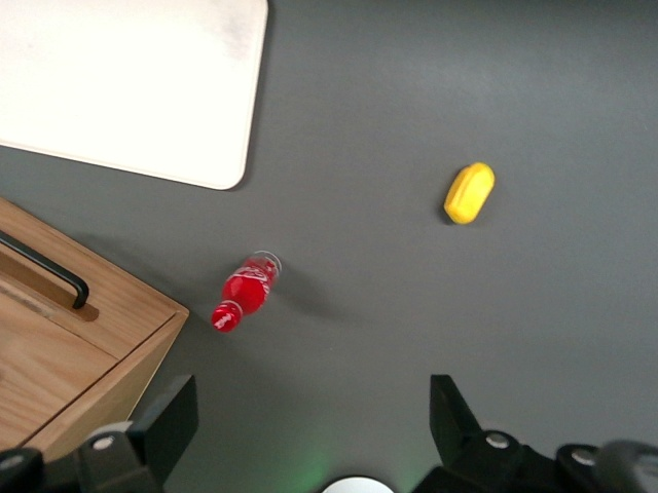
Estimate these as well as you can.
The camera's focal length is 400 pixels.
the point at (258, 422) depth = 25.6 in
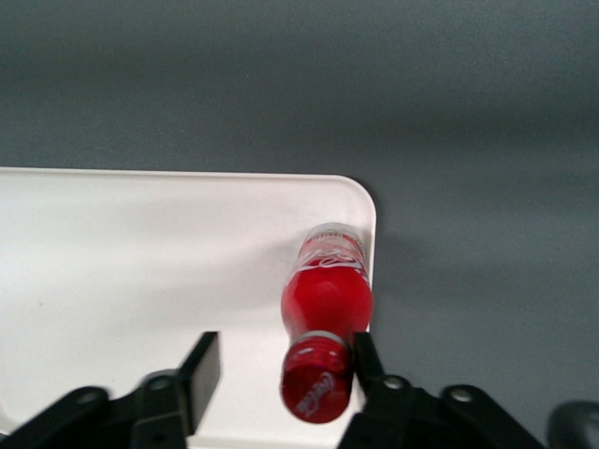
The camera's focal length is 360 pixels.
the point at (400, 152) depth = 11.5 in
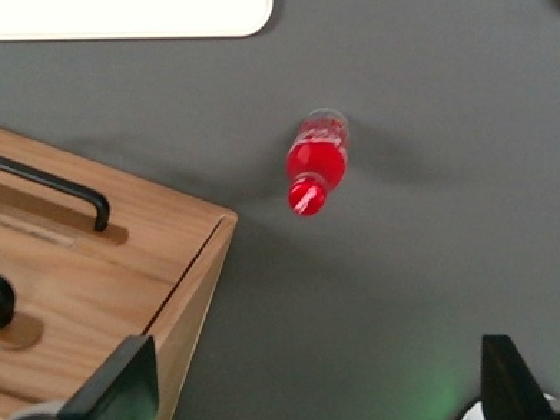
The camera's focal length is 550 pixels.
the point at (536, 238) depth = 23.4 in
